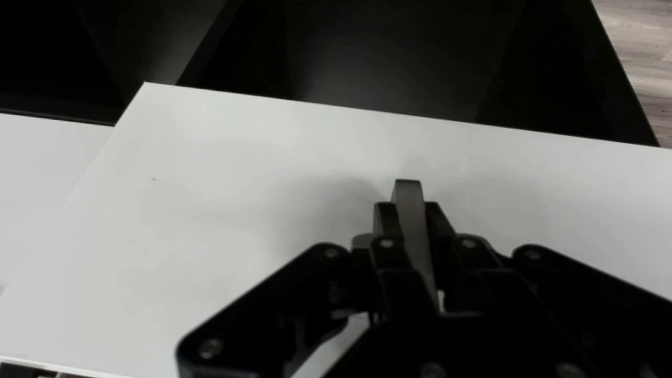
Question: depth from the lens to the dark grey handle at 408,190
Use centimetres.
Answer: 16.9 centimetres.

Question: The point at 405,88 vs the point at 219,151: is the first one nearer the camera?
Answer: no

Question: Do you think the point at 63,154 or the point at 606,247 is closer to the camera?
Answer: The point at 606,247.

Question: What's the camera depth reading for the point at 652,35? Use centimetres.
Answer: Depth: 144.6 centimetres.

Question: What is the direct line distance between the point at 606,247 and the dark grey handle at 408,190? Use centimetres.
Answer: Roughly 10.3 centimetres in a straight line.

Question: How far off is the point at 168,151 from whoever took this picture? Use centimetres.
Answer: Close to 20.9 centimetres.

